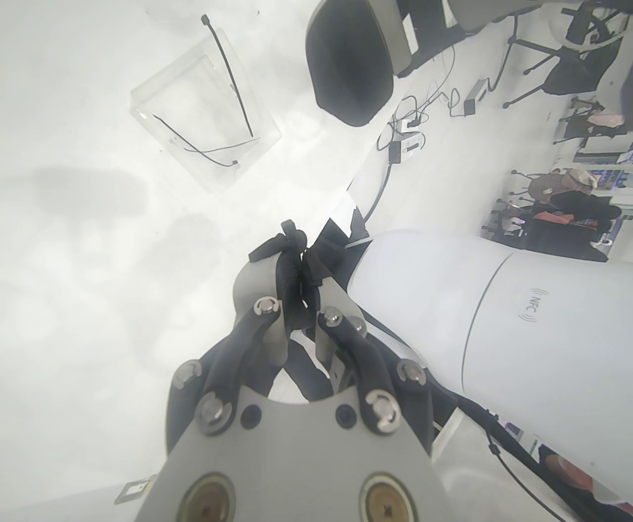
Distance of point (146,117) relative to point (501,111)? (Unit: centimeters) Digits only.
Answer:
325.3
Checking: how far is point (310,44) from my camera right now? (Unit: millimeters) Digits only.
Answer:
105
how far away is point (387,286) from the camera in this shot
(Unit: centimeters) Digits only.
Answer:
35.4
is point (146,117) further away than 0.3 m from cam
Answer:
No
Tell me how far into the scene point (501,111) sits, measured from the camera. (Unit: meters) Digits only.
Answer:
2.234
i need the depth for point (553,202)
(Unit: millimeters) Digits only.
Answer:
2784
